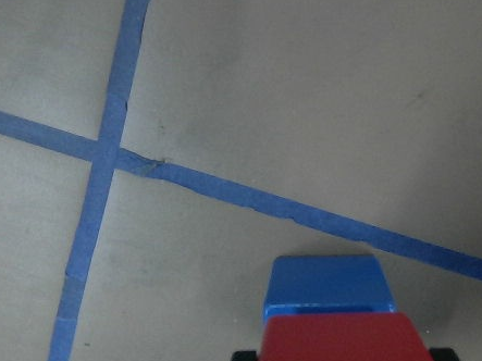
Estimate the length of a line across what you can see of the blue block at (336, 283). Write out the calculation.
Physical size ≈ 4.7 cm
Edges: (268, 289), (385, 280)
Size in pixels = √((385 - 268)² + (289 - 280)²) = 117 px
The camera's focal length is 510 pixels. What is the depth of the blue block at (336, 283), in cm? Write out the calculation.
Distance = focal length × physical size / size in pixels = 510 × 4.7 / 117 = 20.5 cm
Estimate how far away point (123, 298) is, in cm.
24.1
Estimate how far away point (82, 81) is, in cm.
21.6
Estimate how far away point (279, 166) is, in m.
0.225
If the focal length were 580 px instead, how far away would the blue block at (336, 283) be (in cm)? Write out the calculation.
Distance = focal length × physical size / size in pixels = 580 × 4.7 / 117 = 23.3 cm
